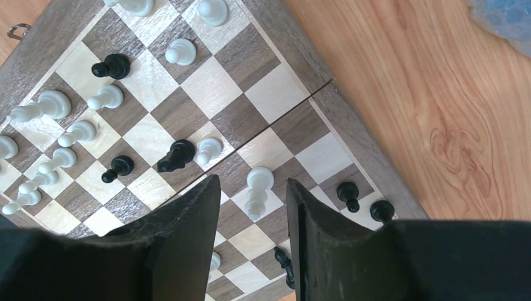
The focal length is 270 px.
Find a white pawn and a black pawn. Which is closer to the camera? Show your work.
White pawn: pixel (109, 97), depth: about 17.5 cm
Black pawn: pixel (122, 165), depth: about 19.7 cm
Depths: 17.5 < 19.7
Closer to the camera: white pawn
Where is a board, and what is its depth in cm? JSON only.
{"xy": [235, 98], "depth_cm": 17.8}
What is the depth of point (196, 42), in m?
0.165
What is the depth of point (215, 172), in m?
0.201
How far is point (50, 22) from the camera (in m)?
0.167
